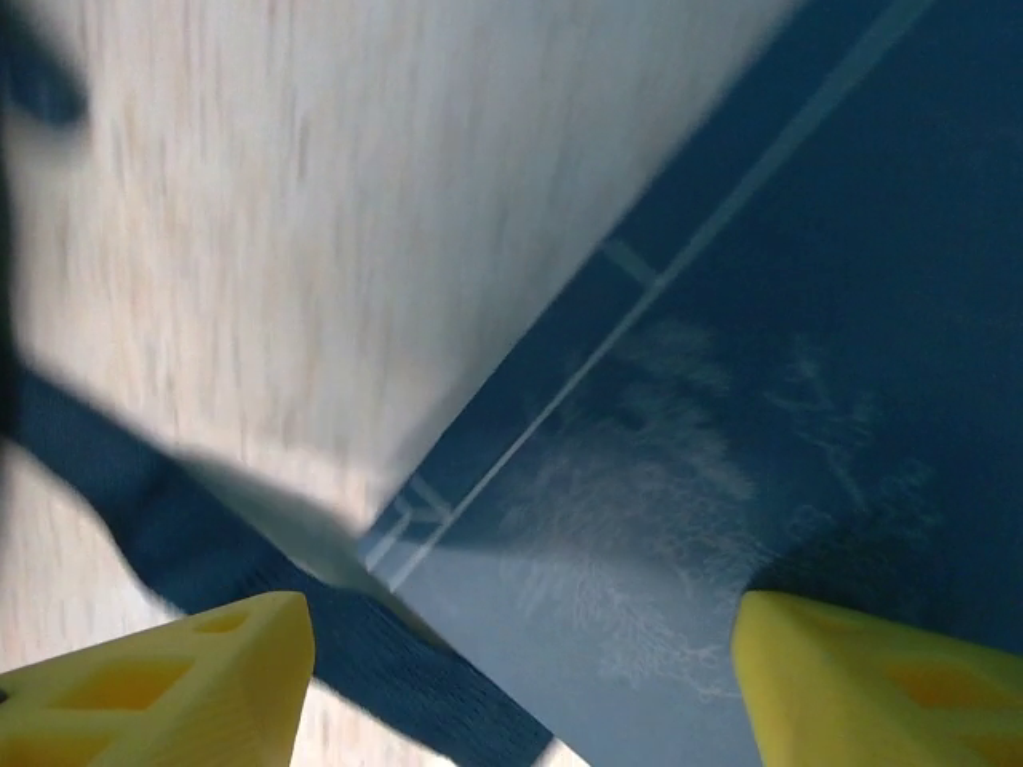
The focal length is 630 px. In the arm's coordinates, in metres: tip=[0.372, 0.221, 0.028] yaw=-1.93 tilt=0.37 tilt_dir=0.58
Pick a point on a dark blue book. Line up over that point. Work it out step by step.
Dark blue book: pixel (768, 368)
Where the gripper would land: (535, 597)
Error right in the picture ~ 0.031 m
Error up in the picture ~ 0.039 m
Picture right, in the arm's axes = (cos(yaw), sin(yaw)) = (cos(-1.93), sin(-1.93)) = (-0.352, -0.936)
Picture up, in the arm's axes = (-sin(yaw), cos(yaw)) = (0.936, -0.352)
Move = error right * picture right + error up * picture up = 0.031 * (-0.352, -0.936) + 0.039 * (0.936, -0.352) = (0.026, -0.043) m
Goal = tip + move = (0.372, 0.221) + (0.026, -0.043) = (0.398, 0.178) m
Length of the move = sqrt(0.026**2 + (-0.043)**2) = 0.050 m
Lined up already (within 0.02 m)? 0.050 >= 0.02, so no
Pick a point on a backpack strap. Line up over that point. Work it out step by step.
Backpack strap: pixel (144, 512)
Where the gripper would land: (535, 597)
Error right in the picture ~ -0.092 m
Error up in the picture ~ -0.002 m
Picture right, in the arm's axes = (cos(yaw), sin(yaw)) = (cos(-1.93), sin(-1.93)) = (-0.352, -0.936)
Picture up, in the arm's axes = (-sin(yaw), cos(yaw)) = (0.936, -0.352)
Move = error right * picture right + error up * picture up = -0.092 * (-0.352, -0.936) + (-0.002) * (0.936, -0.352) = (0.031, 0.087) m
Goal = tip + move = (0.372, 0.221) + (0.031, 0.087) = (0.403, 0.308) m
Length of the move = sqrt(0.031**2 + 0.087**2) = 0.092 m
Lined up already (within 0.02 m)? 0.092 >= 0.02, so no
